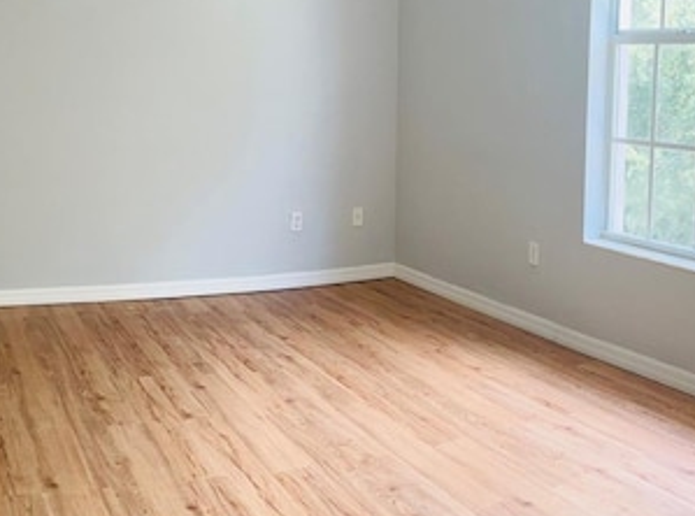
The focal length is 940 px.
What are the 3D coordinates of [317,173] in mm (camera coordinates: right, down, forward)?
(-177, -493, 5396)

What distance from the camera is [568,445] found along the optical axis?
127 inches

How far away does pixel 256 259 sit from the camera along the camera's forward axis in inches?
210

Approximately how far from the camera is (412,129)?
541cm

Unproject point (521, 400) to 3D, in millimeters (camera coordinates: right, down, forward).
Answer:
(657, 537, 3638)

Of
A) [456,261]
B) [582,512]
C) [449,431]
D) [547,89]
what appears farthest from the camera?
[456,261]

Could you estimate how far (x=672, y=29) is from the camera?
12.5ft

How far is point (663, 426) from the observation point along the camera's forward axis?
3.40 metres

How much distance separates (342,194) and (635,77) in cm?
198

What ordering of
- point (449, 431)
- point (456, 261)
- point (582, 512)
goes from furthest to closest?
1. point (456, 261)
2. point (449, 431)
3. point (582, 512)

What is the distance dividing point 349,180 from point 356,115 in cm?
38

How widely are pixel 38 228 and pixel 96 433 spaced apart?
1.91m

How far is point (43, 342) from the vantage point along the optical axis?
4.22 m

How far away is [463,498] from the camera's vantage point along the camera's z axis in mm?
2831

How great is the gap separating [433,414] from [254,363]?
905 millimetres

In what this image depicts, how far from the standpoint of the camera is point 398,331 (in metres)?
4.58

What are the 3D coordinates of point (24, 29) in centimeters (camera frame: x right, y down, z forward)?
(-164, -116, 462)

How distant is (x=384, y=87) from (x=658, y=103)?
1953mm

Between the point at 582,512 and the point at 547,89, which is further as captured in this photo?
the point at 547,89

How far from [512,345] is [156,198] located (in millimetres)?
2031

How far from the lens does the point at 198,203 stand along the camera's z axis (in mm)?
5121

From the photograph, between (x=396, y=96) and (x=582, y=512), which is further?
(x=396, y=96)
